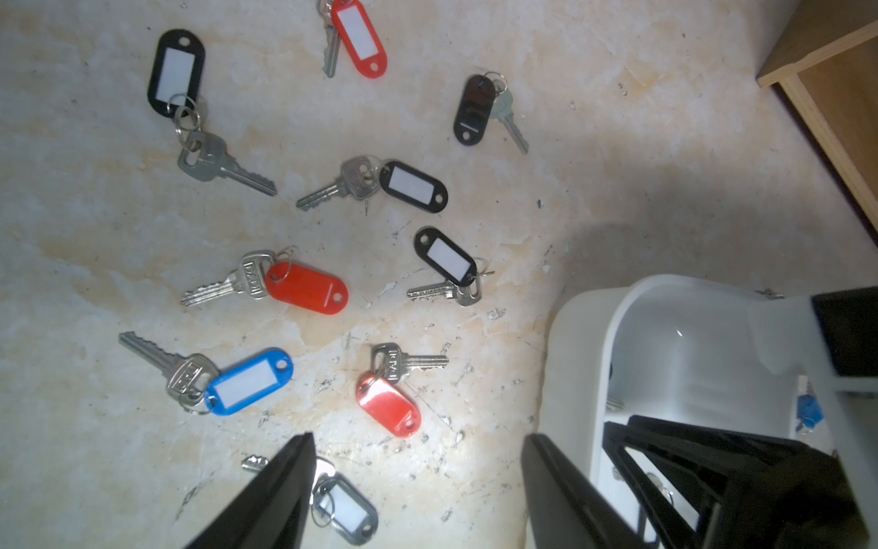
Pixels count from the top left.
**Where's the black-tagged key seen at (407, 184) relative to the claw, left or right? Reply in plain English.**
Aligning the TCP with the black-tagged key seen at (407, 184) requires a shift to the left.

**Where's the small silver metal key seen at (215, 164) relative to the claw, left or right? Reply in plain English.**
Aligning the TCP with the small silver metal key seen at (215, 164) requires a shift to the left.

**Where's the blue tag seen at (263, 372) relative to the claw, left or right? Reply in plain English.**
Aligning the TCP with the blue tag seen at (263, 372) requires a shift to the left.

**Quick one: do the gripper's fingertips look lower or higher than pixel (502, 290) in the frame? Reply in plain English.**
In the frame, the gripper's fingertips appear lower than pixel (502, 290).

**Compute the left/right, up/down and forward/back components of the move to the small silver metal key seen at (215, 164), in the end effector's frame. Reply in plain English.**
The hand-frame displacement from the fingertips to the small silver metal key seen at (215, 164) is 0.12 meters left, 0.06 meters up and 0.12 meters forward.

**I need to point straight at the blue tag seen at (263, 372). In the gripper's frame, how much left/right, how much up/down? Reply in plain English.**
The sideways and vertical offset from the gripper's axis to the blue tag seen at (263, 372) is 0.10 meters left and 0.04 meters down.

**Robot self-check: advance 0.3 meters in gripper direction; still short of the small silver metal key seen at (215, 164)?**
No.

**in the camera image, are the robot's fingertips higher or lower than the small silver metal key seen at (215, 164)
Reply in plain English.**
The robot's fingertips are lower in the camera image.

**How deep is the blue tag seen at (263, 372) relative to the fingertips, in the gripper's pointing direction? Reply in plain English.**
For the fingertips to be even with the blue tag seen at (263, 372), the arm must advance 0.07 meters.

